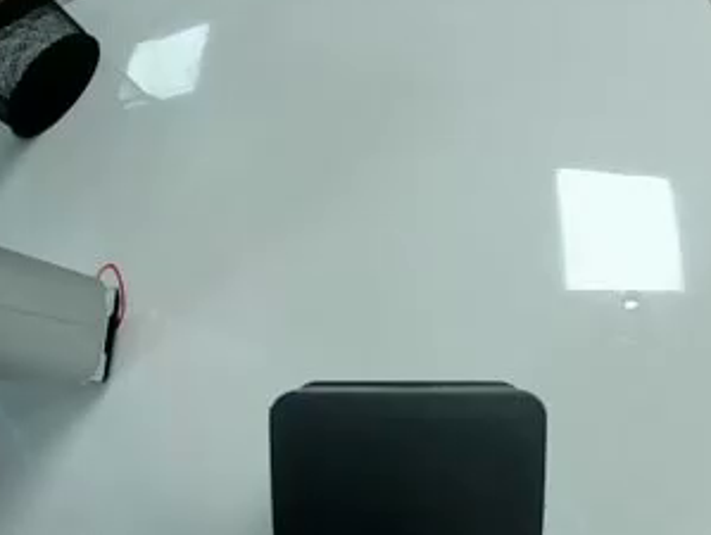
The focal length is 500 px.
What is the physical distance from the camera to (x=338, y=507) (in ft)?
0.27

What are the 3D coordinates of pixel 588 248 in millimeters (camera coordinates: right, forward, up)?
(95, 193, 11)

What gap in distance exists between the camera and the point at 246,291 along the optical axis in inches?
8.46

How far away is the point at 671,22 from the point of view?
0.22 m

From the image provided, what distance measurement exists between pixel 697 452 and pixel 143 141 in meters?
0.31

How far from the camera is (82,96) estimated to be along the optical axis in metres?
0.28

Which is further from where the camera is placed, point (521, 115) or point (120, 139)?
point (120, 139)

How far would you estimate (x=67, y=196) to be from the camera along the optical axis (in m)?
0.26

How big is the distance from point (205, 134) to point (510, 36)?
0.523 ft

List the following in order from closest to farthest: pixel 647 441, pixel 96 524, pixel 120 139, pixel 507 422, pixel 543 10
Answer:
pixel 507 422
pixel 647 441
pixel 96 524
pixel 543 10
pixel 120 139

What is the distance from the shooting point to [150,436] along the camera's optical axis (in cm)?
20.5

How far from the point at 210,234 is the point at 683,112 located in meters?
0.23

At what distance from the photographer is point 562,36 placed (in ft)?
0.74

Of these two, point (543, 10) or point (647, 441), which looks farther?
point (543, 10)

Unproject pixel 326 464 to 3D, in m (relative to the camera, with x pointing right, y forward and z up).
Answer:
(-0.005, 0.083, -0.034)

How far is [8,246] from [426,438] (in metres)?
0.29

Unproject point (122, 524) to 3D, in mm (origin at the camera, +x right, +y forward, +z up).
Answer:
(-115, 197, -114)

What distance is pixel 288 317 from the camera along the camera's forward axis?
20.8cm

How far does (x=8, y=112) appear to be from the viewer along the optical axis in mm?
268

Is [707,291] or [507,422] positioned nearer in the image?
[507,422]

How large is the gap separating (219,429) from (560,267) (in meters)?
0.16

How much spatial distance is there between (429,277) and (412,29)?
136 mm

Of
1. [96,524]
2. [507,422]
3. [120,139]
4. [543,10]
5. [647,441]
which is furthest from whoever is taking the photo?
[120,139]
